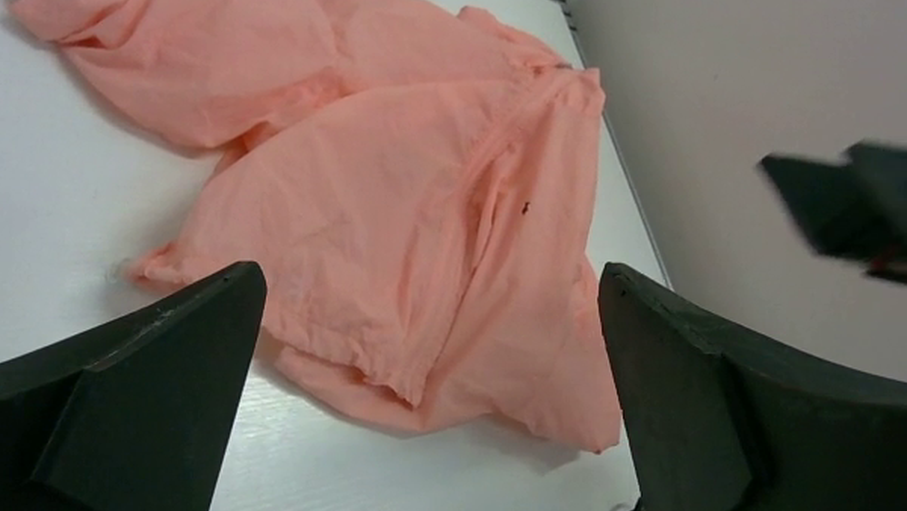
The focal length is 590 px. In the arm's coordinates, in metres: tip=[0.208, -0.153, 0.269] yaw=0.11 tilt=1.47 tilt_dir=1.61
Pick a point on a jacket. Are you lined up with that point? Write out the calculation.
Jacket: pixel (387, 186)
Going straight down, the gripper lands at: (144, 443)
Offset right in the image ≈ 0.126 m
Offset up in the image ≈ 0.209 m
Image right, in the arm's axes = (cos(yaw), sin(yaw)) = (cos(0.11), sin(0.11)) = (0.994, 0.110)
Image up, in the arm's axes = (-sin(yaw), cos(yaw)) = (-0.110, 0.994)
Move = offset right × image right + offset up × image up = 0.126 × (0.994, 0.110) + 0.209 × (-0.110, 0.994) = (0.102, 0.222) m
New position = tip + move = (0.208, -0.153) + (0.102, 0.222) = (0.310, 0.069) m
Length of the move = √(0.102² + 0.222²) = 0.244 m
Lined up (within 0.02 m)? 0.244 ≥ 0.02, so no
